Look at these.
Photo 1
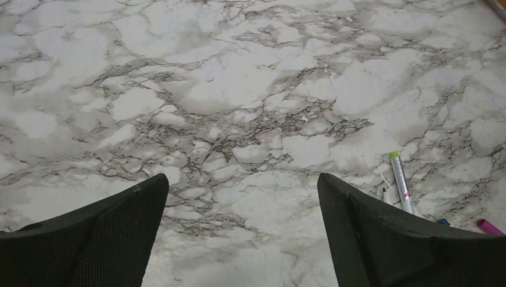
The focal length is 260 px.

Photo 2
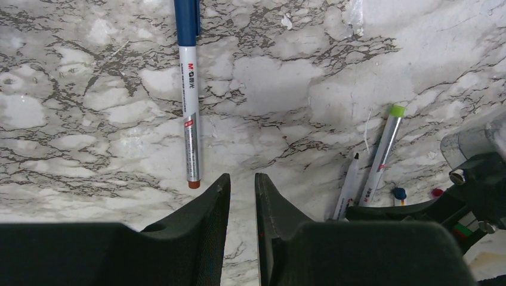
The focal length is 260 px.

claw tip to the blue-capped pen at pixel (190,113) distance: 5.6 centimetres.
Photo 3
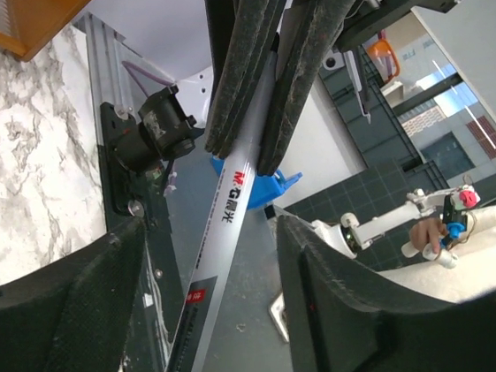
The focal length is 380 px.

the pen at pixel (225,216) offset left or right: 0.6 centimetres to the right.
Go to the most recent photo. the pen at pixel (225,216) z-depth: 10.7 centimetres.
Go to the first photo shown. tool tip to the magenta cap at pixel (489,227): 31.4 centimetres.
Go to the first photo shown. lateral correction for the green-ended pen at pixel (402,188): Right.
